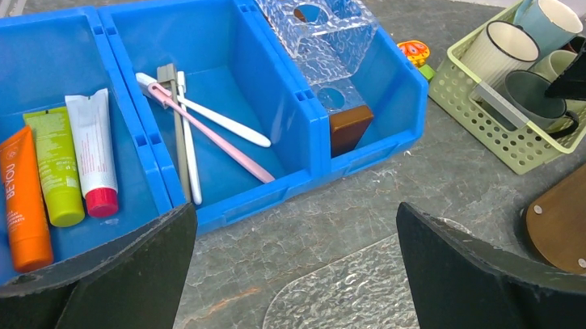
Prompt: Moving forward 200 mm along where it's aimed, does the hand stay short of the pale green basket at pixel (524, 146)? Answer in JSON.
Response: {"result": true}

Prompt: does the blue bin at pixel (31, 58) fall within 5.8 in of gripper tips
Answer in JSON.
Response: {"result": false}

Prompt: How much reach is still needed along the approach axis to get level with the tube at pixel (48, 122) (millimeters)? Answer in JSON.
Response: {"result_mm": 200}

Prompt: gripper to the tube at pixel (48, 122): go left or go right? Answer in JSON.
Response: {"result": "left"}

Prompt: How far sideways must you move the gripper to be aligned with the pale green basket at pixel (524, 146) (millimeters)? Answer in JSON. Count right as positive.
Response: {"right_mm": 308}

